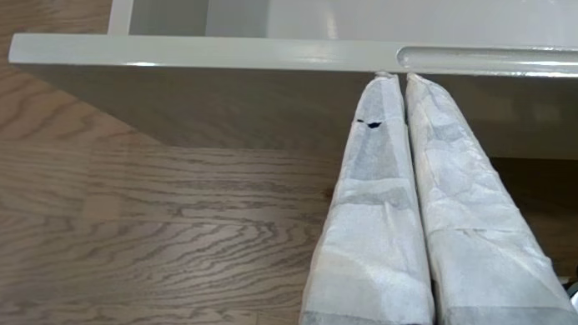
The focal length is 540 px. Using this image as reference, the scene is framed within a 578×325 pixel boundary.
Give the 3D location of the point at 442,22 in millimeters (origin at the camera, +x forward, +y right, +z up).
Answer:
(510, 150, 137)

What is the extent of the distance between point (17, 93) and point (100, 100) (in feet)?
2.317

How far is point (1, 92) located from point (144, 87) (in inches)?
30.56

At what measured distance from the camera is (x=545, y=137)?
396 millimetres

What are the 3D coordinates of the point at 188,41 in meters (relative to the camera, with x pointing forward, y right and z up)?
(0.318, -0.057, 0.070)

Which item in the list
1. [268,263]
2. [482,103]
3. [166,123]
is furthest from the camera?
[268,263]

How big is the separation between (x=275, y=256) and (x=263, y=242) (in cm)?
3.1

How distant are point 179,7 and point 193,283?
537 millimetres

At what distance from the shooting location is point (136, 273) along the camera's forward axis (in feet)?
3.007

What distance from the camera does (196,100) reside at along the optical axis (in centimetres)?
38.3

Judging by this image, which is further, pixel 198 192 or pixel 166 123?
pixel 198 192

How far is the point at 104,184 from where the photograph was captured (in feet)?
3.135

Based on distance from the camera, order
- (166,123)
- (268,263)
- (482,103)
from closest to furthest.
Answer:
(482,103) < (166,123) < (268,263)

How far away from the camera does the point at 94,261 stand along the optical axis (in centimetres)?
93.1

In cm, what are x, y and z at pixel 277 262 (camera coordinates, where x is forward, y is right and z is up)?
(88.6, -1.4, -15.6)

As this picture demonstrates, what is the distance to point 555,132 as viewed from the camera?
38.1cm

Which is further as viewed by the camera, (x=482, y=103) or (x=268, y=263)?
(x=268, y=263)

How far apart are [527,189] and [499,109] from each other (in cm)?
56.4

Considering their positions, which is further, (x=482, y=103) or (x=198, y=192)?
(x=198, y=192)

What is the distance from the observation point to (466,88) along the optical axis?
0.307 metres

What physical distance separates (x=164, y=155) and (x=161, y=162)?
15mm

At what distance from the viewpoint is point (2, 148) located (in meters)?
0.998

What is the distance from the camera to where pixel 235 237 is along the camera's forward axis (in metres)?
0.904
